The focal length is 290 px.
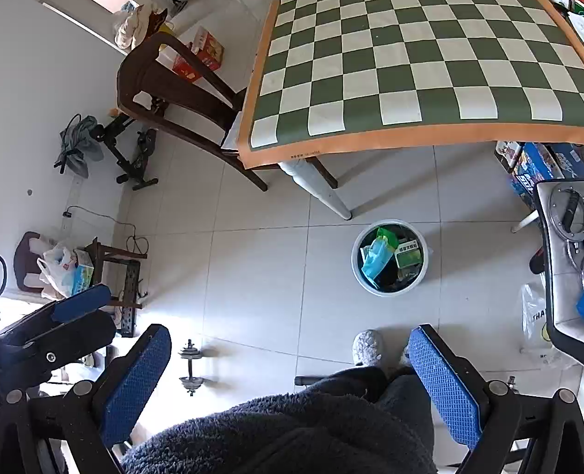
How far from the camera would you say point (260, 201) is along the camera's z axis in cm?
148.0

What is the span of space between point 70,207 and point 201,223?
1.123 meters

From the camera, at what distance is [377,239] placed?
85.9cm

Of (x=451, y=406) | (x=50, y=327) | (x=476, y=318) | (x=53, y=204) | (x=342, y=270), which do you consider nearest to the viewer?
(x=451, y=406)

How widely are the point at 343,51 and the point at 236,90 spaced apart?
1513 millimetres

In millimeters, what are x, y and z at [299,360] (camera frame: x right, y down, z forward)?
(33, 543, 1175)

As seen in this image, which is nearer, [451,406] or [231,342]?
[451,406]

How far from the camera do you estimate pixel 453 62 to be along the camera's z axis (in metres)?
0.424

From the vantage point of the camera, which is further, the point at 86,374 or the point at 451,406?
the point at 86,374

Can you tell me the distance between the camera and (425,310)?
0.988 metres

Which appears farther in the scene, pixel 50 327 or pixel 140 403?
pixel 50 327

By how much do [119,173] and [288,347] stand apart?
197.0cm

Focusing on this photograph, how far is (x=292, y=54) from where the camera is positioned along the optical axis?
628mm

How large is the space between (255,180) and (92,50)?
2.091 m

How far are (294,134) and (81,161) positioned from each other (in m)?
1.776

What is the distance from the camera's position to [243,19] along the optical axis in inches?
86.40

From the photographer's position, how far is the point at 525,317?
0.744 m

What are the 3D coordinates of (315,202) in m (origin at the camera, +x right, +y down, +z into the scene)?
(0.111, -0.160, 1.325)

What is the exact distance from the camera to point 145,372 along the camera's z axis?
0.342 feet

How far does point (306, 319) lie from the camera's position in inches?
47.56

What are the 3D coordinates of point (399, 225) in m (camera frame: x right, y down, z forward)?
(0.347, -0.037, 0.876)

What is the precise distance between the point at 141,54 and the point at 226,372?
1.499 metres

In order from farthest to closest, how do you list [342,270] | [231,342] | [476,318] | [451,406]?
[231,342] > [342,270] > [476,318] > [451,406]
